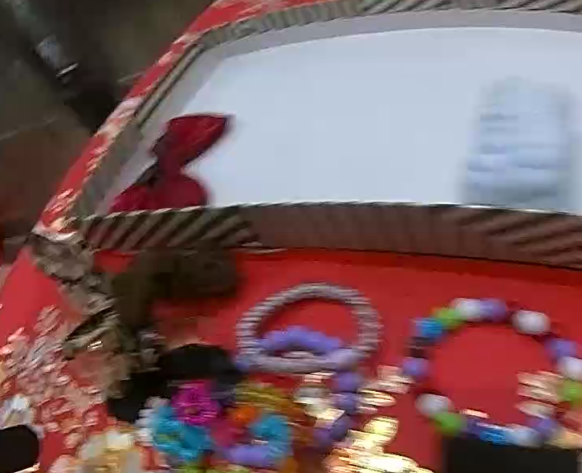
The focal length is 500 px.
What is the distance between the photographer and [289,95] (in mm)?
354

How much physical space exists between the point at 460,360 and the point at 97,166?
27.3 cm

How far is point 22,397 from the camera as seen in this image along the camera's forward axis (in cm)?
27.9

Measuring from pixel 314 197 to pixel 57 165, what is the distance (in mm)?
1446

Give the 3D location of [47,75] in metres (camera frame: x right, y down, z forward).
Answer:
(-0.623, -0.454, 1.132)

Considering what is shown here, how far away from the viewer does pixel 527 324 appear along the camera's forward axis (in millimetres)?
176

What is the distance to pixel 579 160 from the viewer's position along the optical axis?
22.5 centimetres

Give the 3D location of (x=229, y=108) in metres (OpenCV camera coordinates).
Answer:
(-0.049, -0.102, 0.377)

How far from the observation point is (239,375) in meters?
0.20

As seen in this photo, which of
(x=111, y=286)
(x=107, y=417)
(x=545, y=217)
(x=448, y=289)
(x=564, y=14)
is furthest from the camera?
(x=564, y=14)

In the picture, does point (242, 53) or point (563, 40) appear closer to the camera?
point (563, 40)

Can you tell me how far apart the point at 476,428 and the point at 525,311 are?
5.2 centimetres

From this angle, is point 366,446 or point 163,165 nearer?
point 366,446

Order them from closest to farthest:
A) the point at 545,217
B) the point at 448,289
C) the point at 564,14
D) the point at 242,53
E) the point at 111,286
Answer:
the point at 545,217 → the point at 448,289 → the point at 111,286 → the point at 564,14 → the point at 242,53

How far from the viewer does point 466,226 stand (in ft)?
0.63

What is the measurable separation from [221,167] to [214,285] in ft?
0.36

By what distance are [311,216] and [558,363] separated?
121 mm

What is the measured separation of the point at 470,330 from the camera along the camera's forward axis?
7.50 inches

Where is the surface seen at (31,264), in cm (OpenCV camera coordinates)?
(-20.3, 0.9, 35.3)

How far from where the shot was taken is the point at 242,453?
18.4cm

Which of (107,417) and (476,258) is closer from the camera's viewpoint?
(476,258)

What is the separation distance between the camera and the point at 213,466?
7.34 inches

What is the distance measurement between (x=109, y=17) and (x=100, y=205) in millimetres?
912
